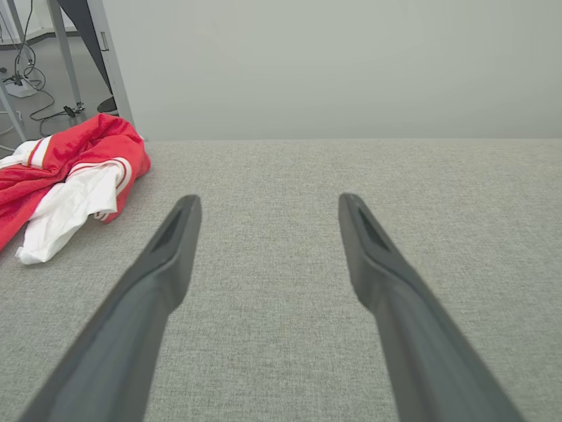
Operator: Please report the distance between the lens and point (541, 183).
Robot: ~0.34 m
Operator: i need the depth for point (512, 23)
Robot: ~0.52 m
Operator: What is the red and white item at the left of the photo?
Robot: A piece of fabric, likely a garment
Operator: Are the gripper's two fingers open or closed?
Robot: Open
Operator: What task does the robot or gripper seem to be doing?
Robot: It seems to be getting ready to pick up or handle a piece of clothing.
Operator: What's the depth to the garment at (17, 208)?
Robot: ~0.29 m
